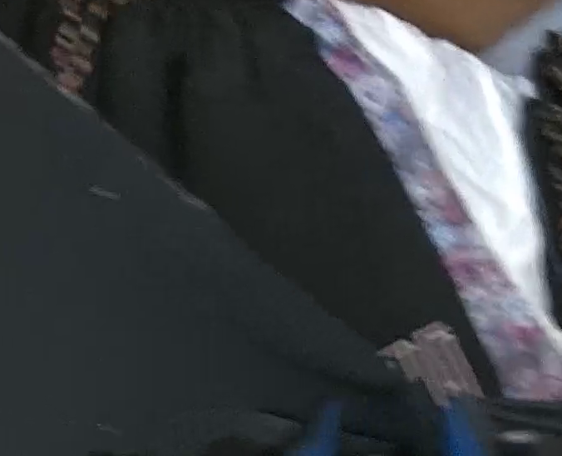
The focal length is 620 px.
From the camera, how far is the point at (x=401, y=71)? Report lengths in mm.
About 504 mm.

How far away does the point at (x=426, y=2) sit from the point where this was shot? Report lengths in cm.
The depth is 53.3 cm.

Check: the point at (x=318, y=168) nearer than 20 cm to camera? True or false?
False

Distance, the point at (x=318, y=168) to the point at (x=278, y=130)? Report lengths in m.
I'd say 0.038 m.

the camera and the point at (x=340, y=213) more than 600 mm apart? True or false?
False

